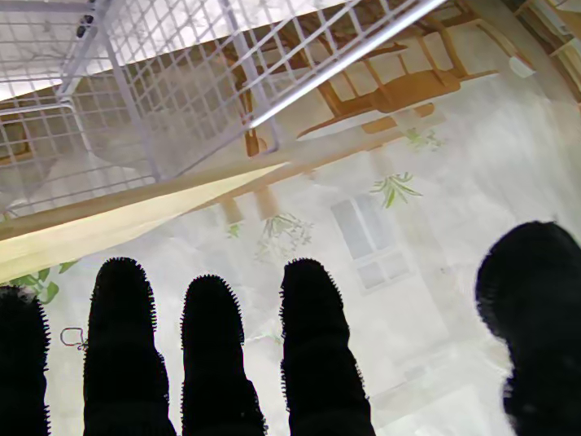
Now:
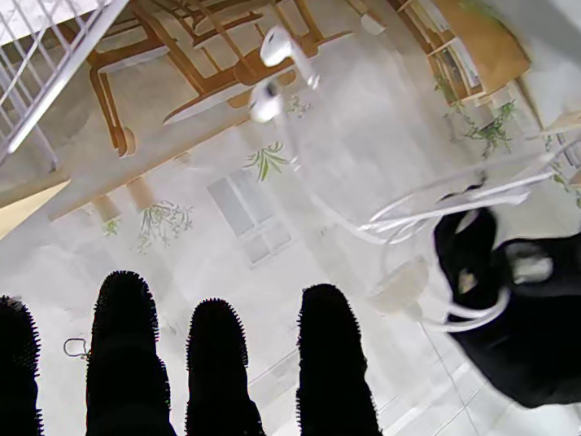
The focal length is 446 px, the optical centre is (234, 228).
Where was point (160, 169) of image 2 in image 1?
[287, 182]
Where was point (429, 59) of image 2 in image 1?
[580, 108]
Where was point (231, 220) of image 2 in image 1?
[350, 242]
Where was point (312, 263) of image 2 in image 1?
[427, 299]
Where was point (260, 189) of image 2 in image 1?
[384, 216]
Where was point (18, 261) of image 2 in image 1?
[147, 247]
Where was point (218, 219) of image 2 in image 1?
[337, 239]
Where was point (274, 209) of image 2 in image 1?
[395, 238]
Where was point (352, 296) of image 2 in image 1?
[466, 342]
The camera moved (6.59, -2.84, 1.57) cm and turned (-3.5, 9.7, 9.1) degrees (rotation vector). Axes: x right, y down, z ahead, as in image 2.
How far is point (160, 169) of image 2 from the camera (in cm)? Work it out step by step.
In image 1: (287, 182)
Lens distortion: small
Without the rotation = (287, 182) rotated by (3.5, -9.7, -9.1) degrees = (202, 153)
Disparity in x = 202 − 160 = 42 px
Pixels from centre = 202 − 234 = -32 px
Depth = (focal length × move right − pixels from centre × move ahead) ÷ disparity = (446 × 6.59 − (-32) × 1.57) ÷ 42 = (2939.14 − (-50.24)) ÷ 42 = 2989.38 ÷ 42 = 71.2 cm
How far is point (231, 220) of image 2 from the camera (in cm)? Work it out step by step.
In image 1: (350, 242)
Lens distortion: small
Without the rotation = (350, 242) rotated by (3.5, -9.7, -9.1) degrees = (271, 203)
Disparity in x = 271 − 231 = 40 px
Pixels from centre = 271 − 234 = 37 px
Depth = (focal length × move right − pixels from centre × move ahead) ÷ disparity = (446 × 6.59 − 37 × 1.57) ÷ 40 = (2939.14 − 58.09) ÷ 40 = 2881.05 ÷ 40 = 72.0 cm
